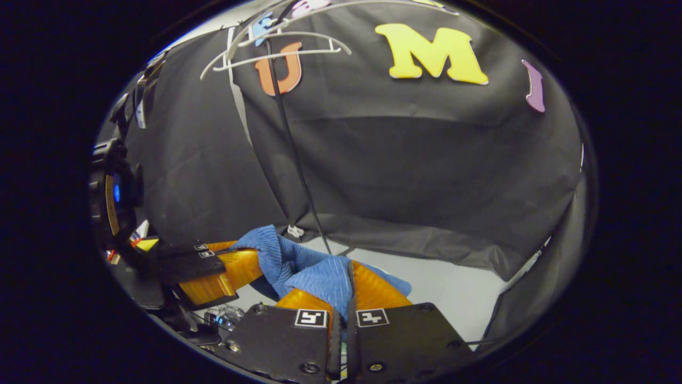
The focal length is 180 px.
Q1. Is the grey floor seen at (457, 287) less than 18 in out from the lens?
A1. no

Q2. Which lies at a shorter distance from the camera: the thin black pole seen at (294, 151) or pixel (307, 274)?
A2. pixel (307, 274)

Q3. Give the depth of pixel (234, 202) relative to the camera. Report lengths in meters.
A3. about 0.855 m

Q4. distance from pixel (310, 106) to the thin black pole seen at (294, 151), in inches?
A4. about 10.7 in

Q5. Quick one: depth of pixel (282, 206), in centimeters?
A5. about 103.6 cm

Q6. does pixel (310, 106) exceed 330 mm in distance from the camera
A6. yes

